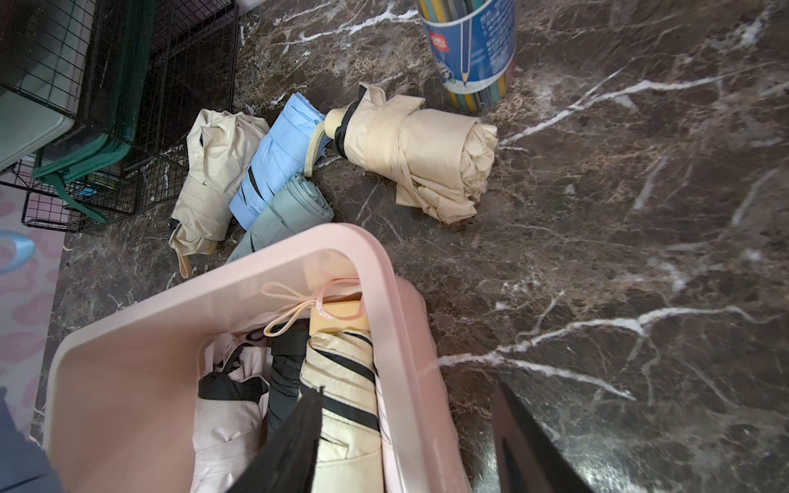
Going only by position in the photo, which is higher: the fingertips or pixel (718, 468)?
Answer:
The fingertips
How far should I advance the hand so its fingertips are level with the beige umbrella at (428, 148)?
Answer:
16.6 cm
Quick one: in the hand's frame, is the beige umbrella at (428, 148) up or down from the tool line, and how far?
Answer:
5.6 cm up
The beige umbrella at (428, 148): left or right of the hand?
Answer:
Right
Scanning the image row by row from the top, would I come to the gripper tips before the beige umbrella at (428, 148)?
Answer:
No
